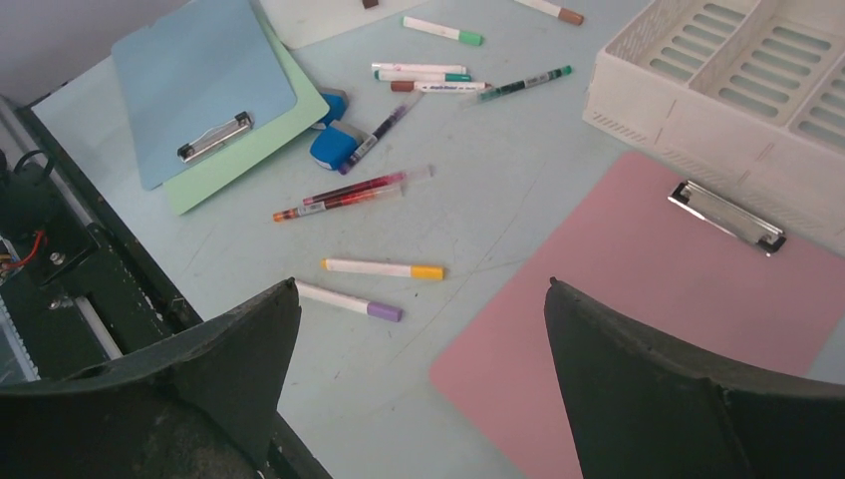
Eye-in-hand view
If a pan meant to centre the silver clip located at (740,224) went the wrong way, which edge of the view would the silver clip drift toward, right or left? right
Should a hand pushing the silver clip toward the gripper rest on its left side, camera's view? no
